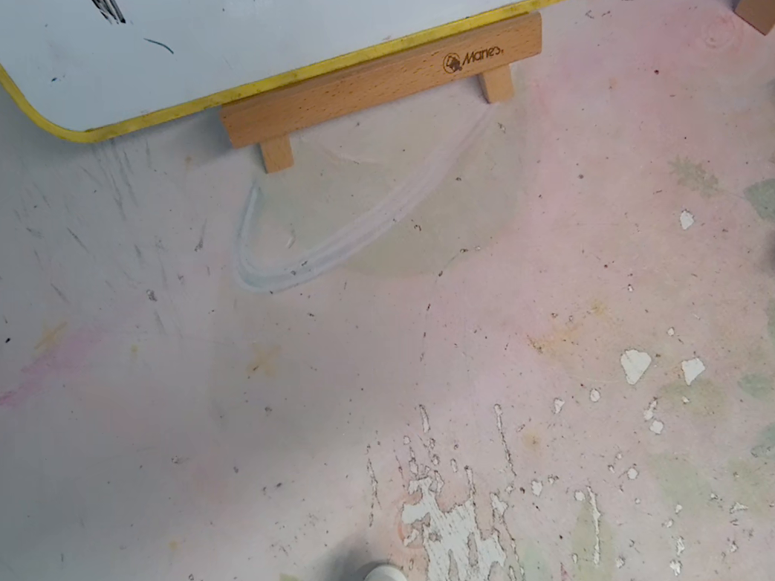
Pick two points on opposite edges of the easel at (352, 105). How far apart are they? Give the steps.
True span ≈ 18.7 cm
Opposite edges: (232, 143), (541, 47)
Span in the image = √((541 - 232)² + (143 - 47)²) = 324 px
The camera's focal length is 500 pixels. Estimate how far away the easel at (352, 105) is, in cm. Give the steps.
Distance = focal length · true span / span in the image = 500 · 18.7 / 324 = 28.9 cm
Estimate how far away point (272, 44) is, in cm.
27.3
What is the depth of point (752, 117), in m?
0.339
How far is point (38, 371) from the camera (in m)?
0.307
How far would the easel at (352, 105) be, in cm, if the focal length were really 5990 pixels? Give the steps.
Distance = focal length · true span / span in the image = 5990 · 18.7 / 324 = 345.7 cm
